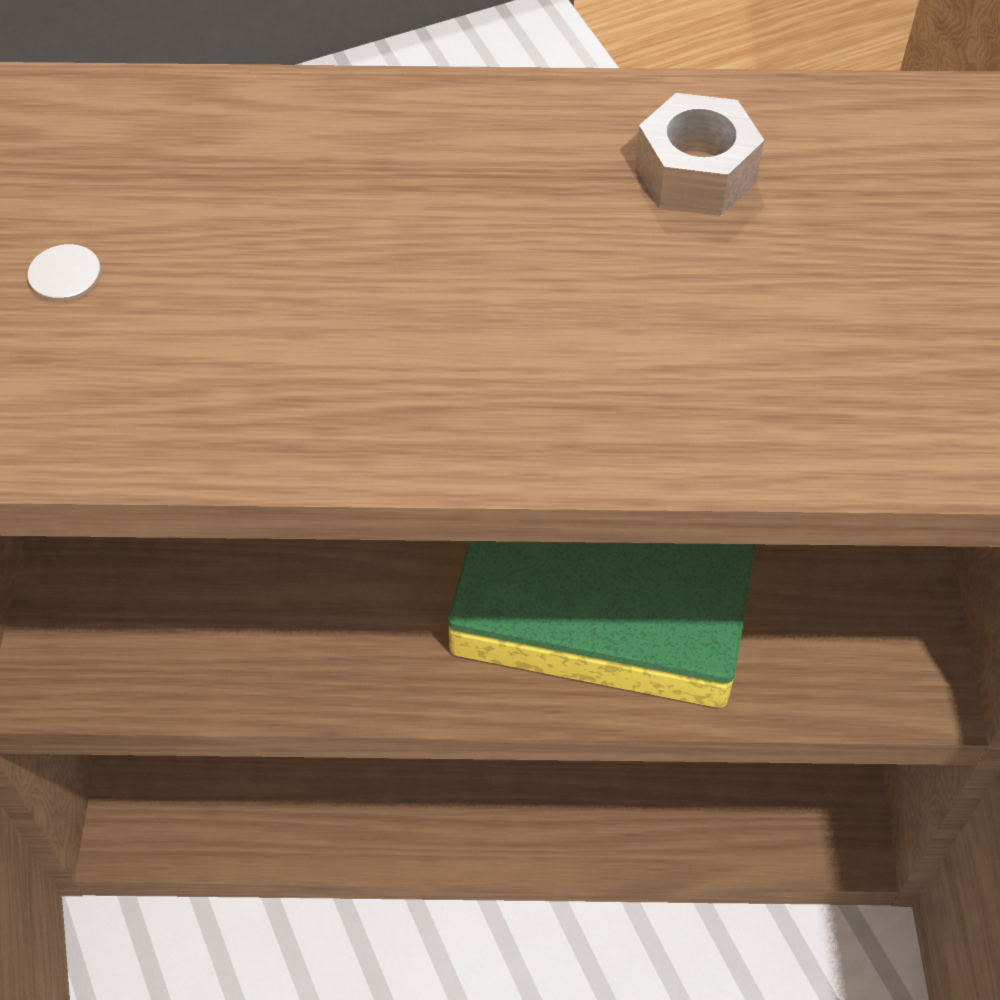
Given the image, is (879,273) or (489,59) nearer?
(879,273)

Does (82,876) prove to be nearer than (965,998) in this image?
No

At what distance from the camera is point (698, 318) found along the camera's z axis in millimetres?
440

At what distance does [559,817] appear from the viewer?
0.648 m

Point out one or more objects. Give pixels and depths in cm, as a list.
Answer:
- sponge [607, 613]: 51.7 cm

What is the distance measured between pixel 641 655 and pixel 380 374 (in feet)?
0.462

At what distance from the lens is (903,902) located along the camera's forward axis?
63.9 centimetres

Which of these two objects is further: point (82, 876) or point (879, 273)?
point (82, 876)

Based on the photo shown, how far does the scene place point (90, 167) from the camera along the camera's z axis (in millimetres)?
474

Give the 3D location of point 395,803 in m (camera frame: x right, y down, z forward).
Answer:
(-0.044, 0.127, 0.652)

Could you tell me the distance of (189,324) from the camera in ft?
1.440

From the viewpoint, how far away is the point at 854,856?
63.9 cm

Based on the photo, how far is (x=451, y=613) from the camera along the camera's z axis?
517mm

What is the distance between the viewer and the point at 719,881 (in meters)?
0.633

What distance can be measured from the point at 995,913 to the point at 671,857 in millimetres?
144

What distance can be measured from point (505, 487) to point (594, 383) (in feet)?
0.140

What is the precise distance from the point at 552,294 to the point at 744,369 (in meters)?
0.059

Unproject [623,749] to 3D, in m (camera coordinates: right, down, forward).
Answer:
(0.042, 0.084, 0.522)
